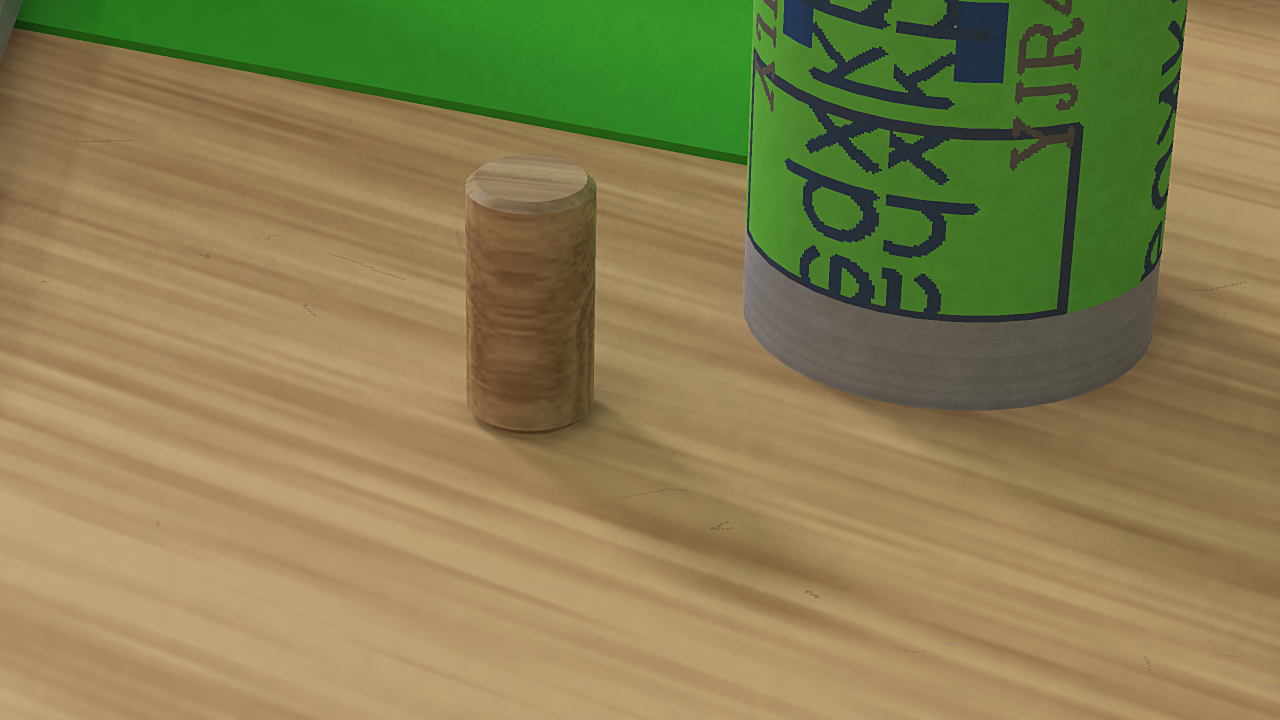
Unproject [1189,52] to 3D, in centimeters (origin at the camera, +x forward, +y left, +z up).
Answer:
(62.4, -10.4, 5.8)

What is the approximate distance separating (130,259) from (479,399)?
0.264 ft

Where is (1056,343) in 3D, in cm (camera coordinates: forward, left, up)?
(49.5, -6.3, 0.2)

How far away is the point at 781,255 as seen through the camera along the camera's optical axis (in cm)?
50.2

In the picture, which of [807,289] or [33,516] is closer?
[33,516]

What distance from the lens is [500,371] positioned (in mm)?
483

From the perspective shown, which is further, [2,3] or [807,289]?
[2,3]

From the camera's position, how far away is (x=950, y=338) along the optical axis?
0.492 metres

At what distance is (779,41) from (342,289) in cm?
8.7

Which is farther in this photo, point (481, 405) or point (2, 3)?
point (2, 3)

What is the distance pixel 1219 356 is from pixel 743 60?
5.22 inches

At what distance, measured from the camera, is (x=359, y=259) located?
539 millimetres

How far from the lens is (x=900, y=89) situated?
1.559 ft

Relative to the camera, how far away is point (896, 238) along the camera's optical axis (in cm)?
48.6

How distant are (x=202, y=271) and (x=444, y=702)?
132mm

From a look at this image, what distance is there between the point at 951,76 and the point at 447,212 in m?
0.114

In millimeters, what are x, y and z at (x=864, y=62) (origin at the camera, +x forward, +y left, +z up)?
(476, -32, 43)

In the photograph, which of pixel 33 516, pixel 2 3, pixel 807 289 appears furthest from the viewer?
pixel 2 3

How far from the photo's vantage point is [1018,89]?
18.62 inches

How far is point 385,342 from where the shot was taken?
20.21 inches

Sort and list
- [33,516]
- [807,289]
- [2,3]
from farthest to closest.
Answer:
[2,3] > [807,289] > [33,516]

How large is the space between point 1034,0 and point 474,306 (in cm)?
9.2

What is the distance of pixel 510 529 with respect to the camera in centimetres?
46.4
